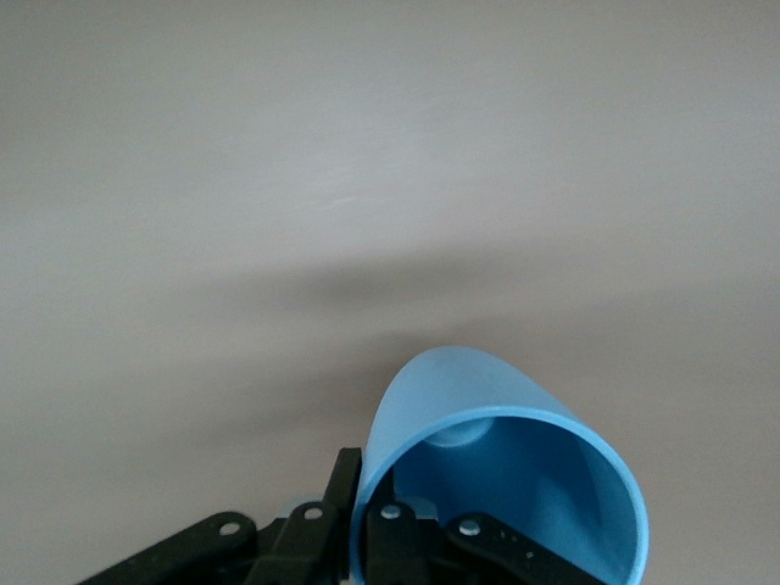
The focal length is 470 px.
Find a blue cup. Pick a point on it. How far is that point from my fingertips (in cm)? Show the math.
Where the fingertips would meet: at (364, 476), depth ≈ 16.4 cm
Blue cup: at (472, 439), depth ≈ 23.4 cm
Forward = object depth - fingertip depth = 23.4 - 16.4 = 7.0 cm
Right of the fingertips ≈ 4.9 cm
Down from the fingertips ≈ 0.8 cm
Distance = √(forward² + right² + down²) = √(7.0² + 4.9² + 0.8²) = 8.6 cm
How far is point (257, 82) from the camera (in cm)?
29.1
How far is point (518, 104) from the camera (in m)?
0.297
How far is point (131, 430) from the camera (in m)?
0.335
